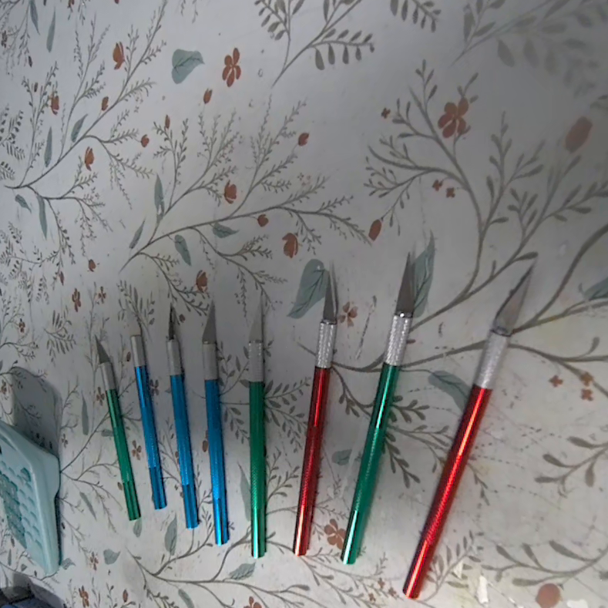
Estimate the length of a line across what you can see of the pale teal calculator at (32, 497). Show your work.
Actual span ≈ 13.5 cm
Opposite edges: (9, 426), (57, 569)
Span in the image = √((57 - 9)² + (569 - 426)²) = 151 px
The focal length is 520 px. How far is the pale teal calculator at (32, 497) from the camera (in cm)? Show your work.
Depth = focal length · actual span / span in the image = 520 · 13.5 / 151 = 46.5 cm
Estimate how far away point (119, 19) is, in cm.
34.7
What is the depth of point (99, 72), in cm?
36.9
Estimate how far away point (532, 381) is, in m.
0.188
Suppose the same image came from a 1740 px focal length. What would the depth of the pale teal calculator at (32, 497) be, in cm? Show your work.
Depth = focal length · actual span / span in the image = 1740 · 13.5 / 151 = 155.6 cm
